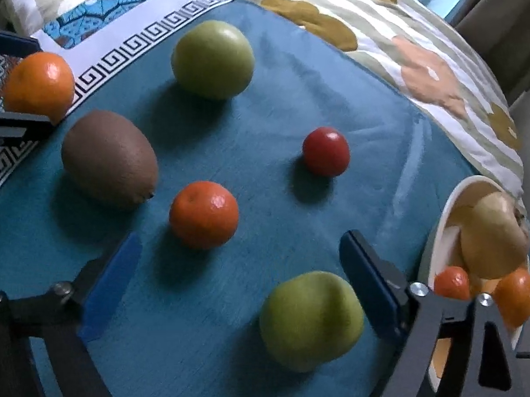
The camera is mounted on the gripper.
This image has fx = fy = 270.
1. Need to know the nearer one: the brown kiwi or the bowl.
The nearer one is the brown kiwi.
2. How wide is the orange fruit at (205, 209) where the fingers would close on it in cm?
3.4 cm
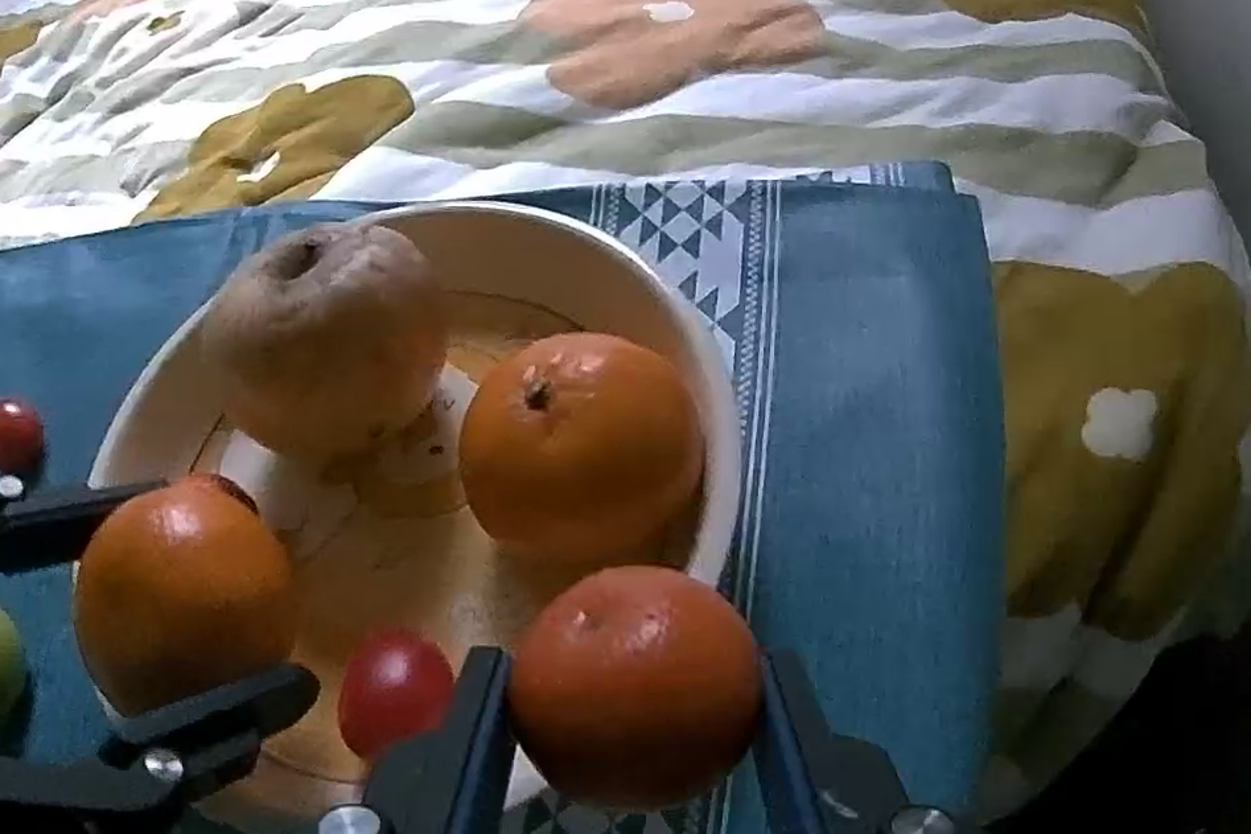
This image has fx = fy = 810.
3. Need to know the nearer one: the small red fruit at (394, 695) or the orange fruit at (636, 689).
The nearer one is the orange fruit.
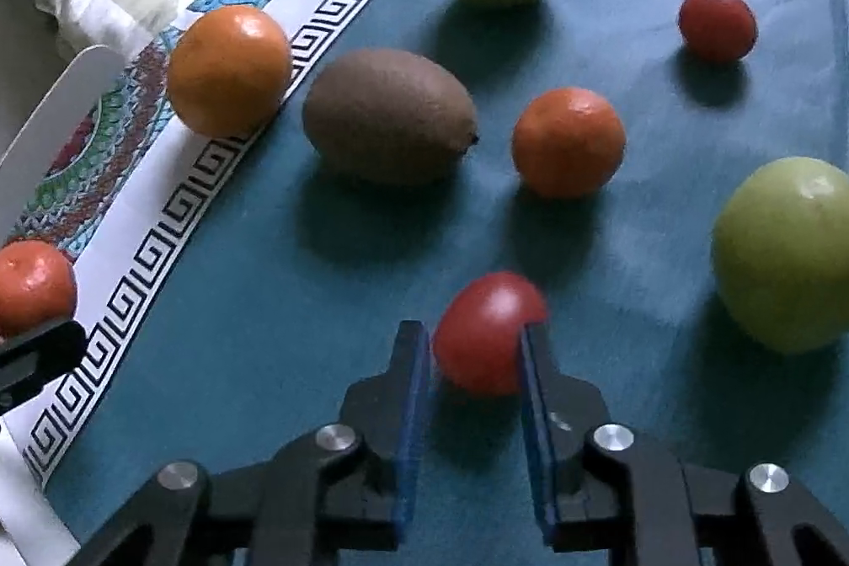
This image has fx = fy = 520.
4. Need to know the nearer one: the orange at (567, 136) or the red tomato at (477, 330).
The nearer one is the red tomato.
